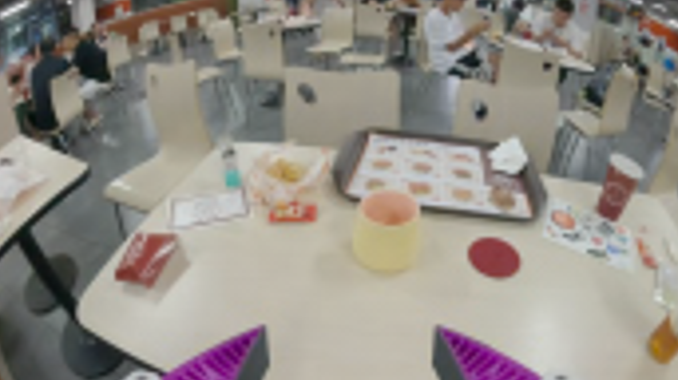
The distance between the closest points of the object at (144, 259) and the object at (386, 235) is 29.0 cm.
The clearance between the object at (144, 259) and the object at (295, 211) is 17.1 cm.
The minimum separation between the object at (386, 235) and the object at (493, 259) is 9.0 cm.
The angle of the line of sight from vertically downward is 55 deg.
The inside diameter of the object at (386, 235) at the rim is 8.2 cm.
